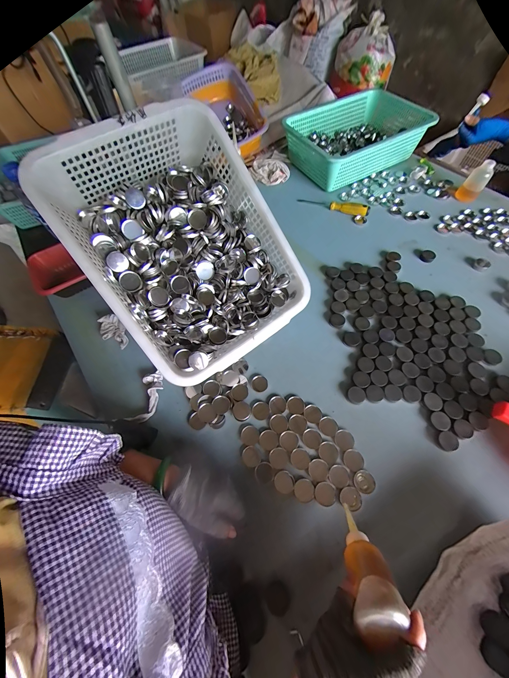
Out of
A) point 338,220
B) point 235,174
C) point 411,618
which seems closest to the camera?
point 411,618

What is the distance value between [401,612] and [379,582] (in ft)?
0.085

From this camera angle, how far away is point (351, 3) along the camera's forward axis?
152.3 cm

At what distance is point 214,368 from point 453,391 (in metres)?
0.457

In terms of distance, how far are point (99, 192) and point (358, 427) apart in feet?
2.163

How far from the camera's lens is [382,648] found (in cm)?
23.8

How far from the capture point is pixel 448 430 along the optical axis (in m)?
0.441

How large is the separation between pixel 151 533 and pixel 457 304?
70.1 centimetres

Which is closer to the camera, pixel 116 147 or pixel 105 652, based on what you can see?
pixel 105 652

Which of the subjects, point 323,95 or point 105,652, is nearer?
point 105,652

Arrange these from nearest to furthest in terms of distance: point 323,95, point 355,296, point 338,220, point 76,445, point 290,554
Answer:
point 76,445 → point 290,554 → point 355,296 → point 338,220 → point 323,95

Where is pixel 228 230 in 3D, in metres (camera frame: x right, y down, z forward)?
(-0.054, -0.224, 0.507)

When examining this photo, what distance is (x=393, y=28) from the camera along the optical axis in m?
1.492

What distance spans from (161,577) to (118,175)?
1.984 feet

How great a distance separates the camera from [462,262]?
24.58 inches

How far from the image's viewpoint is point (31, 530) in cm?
18.6

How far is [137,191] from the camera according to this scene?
1.509 feet

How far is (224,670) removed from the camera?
0.223 metres

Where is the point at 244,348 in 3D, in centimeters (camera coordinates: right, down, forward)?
(-2.0, 1.7, 46.7)

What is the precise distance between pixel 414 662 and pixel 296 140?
3.456 ft

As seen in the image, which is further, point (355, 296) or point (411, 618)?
point (355, 296)

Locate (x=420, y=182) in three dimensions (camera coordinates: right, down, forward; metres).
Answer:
(0.516, -0.488, 0.769)

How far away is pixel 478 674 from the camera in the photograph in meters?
0.319
